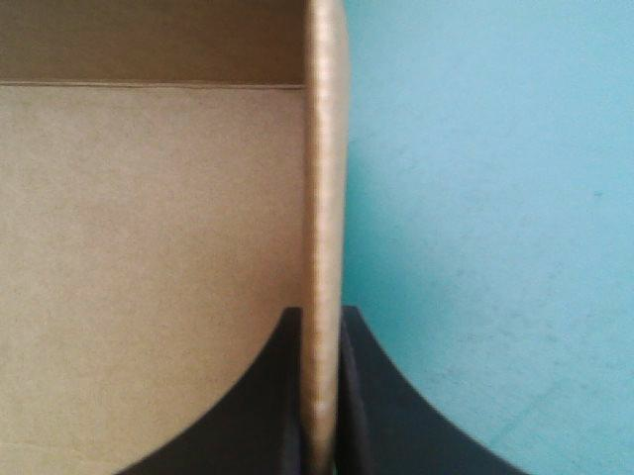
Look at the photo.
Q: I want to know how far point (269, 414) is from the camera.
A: 2.9 in from the camera.
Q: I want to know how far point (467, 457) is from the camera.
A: 2.5 in from the camera.
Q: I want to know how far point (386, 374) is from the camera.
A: 3.5 in from the camera.
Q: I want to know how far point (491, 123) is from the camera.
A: 9.1 in from the camera.
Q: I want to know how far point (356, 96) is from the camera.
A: 9.4 in from the camera.
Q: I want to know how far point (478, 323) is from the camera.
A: 9.2 in from the camera.
